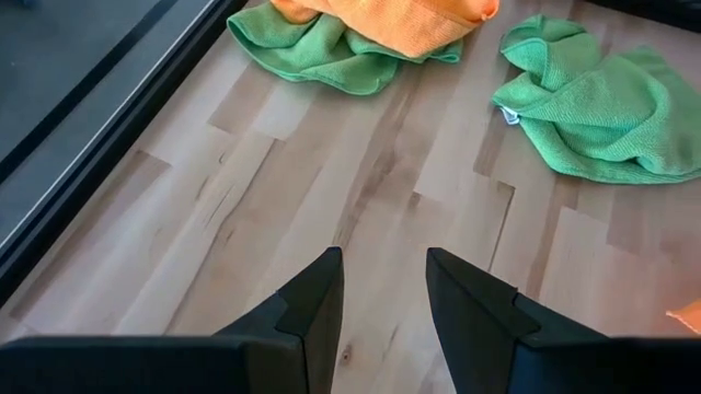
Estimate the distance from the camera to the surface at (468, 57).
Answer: I'd say 15.6 inches.
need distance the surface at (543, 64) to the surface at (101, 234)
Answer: 17.4 inches or so.
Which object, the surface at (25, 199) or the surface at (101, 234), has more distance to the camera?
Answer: The surface at (25, 199) lies farther out.
